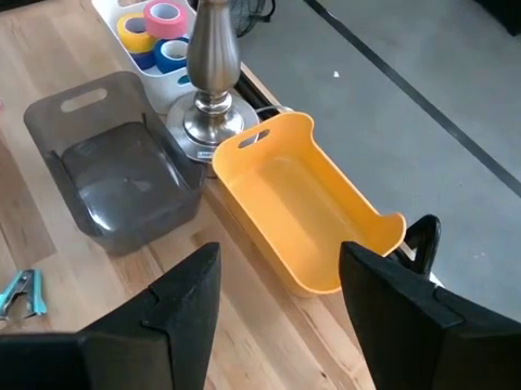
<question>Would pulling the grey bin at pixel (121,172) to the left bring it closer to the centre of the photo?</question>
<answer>No.</answer>
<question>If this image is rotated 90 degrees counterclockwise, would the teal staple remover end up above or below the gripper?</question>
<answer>Below.</answer>
